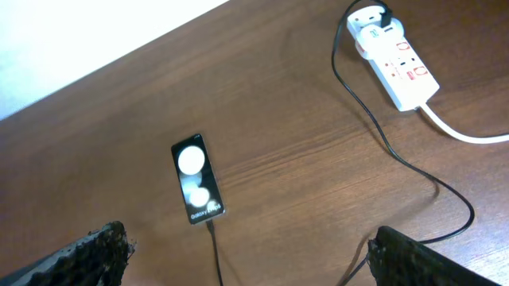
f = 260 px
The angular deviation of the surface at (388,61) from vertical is 87 deg.
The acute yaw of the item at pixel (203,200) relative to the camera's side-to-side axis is 70 deg.
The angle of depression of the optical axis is 67 deg.
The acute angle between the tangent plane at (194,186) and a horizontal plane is 1 deg.
